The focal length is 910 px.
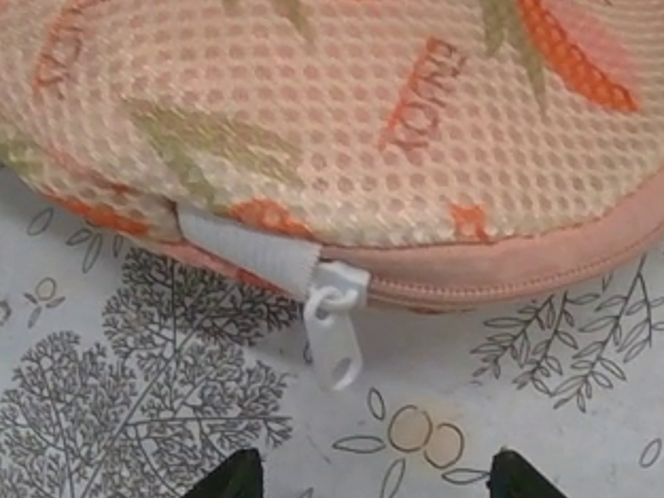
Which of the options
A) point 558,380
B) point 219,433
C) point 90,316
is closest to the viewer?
point 558,380

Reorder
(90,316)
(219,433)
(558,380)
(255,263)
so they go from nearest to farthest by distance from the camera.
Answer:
(255,263), (558,380), (219,433), (90,316)

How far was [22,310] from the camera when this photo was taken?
8.93 inches

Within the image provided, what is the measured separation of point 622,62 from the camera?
0.154 meters

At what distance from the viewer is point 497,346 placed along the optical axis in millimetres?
183

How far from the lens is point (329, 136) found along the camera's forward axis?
138 millimetres

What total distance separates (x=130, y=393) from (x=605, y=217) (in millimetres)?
117

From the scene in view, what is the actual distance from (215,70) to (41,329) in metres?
0.108

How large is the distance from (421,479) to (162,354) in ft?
0.221

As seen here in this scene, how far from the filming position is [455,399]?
0.182 meters

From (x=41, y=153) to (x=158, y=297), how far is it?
2.72 inches

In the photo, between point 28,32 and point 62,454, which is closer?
point 28,32

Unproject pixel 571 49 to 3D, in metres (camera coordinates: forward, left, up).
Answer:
(0.152, -0.040, 0.032)

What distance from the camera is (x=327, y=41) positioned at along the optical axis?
0.143 meters

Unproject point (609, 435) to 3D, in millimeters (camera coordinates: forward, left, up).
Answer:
(170, -54, -36)

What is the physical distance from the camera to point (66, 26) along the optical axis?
0.471 feet

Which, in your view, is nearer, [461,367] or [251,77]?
[251,77]

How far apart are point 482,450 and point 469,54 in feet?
0.255

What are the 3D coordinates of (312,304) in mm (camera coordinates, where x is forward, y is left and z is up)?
(139, 3, -9)

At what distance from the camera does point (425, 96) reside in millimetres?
142

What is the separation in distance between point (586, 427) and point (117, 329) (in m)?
0.109

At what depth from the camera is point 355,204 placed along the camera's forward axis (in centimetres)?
13.5
